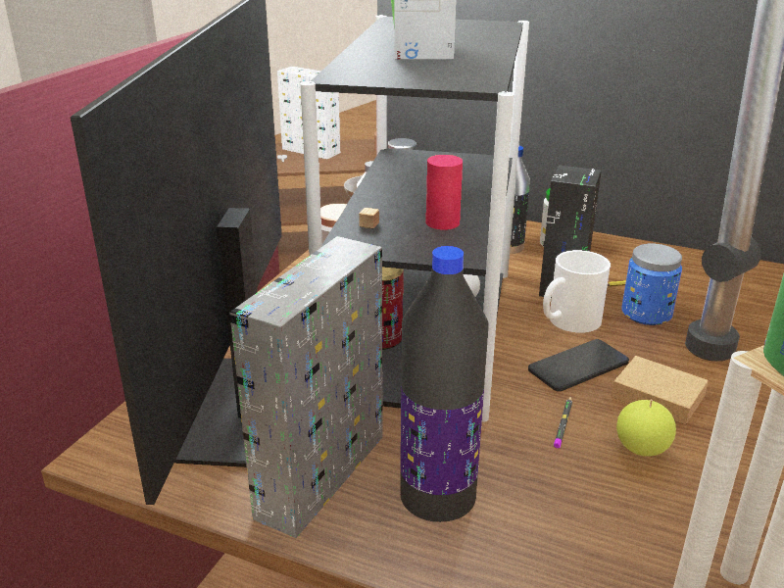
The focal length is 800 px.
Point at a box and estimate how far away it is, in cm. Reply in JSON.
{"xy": [310, 380], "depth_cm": 81.1}
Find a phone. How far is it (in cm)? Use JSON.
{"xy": [577, 365], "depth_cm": 114.6}
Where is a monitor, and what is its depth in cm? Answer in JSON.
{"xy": [184, 231], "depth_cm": 79.9}
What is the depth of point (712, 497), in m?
0.71
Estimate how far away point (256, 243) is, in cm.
109.8
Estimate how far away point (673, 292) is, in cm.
123.3
